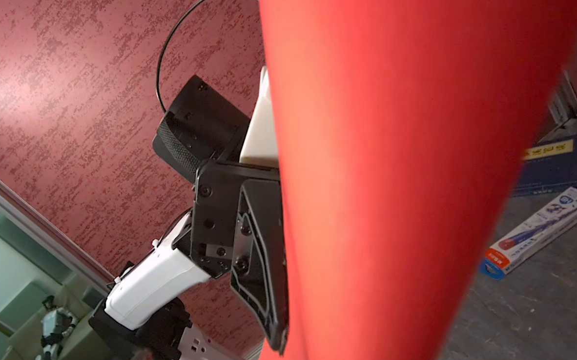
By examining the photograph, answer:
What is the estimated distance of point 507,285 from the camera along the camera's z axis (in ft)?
1.97

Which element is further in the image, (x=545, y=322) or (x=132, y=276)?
(x=545, y=322)

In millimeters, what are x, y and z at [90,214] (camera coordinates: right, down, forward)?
(-440, 71, 674)

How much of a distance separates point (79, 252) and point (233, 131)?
0.64 meters

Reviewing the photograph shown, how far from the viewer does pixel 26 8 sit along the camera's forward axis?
0.54m

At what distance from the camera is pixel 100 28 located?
0.57 metres

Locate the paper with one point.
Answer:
[390, 152]

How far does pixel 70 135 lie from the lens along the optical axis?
0.62 meters

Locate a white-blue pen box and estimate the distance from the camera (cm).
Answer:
(543, 232), 61.4 cm

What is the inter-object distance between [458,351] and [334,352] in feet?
2.02

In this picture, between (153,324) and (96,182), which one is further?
(96,182)

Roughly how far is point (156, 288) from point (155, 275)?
0.02 metres

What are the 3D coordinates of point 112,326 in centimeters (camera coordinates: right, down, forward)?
(-22.0, 17.0, 37.9)

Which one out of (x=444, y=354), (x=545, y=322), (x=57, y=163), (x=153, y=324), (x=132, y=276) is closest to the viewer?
(x=132, y=276)

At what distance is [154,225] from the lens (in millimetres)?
714

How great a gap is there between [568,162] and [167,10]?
2.590 ft

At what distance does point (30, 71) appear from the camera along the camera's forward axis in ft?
1.86

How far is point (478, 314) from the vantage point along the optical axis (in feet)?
1.96

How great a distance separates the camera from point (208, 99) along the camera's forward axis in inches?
9.83
